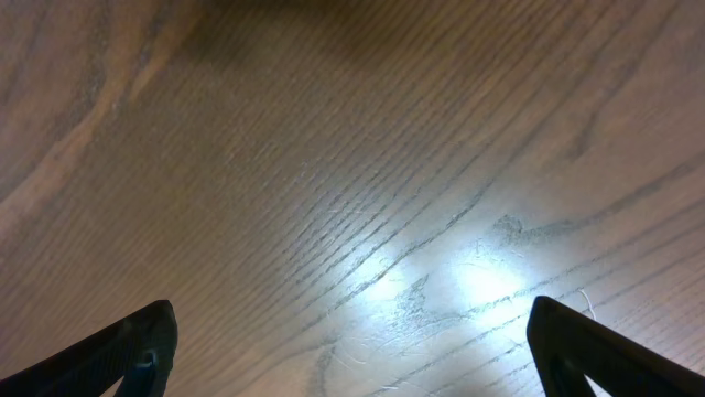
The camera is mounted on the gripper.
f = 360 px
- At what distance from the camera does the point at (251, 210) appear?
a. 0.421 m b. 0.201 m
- b
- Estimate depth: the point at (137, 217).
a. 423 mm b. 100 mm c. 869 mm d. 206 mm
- d
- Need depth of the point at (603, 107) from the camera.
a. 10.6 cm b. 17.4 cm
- b
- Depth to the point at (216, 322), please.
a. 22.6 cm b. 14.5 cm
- a
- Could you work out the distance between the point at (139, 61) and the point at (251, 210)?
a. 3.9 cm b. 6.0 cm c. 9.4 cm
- c
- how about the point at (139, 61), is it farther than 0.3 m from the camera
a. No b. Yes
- a
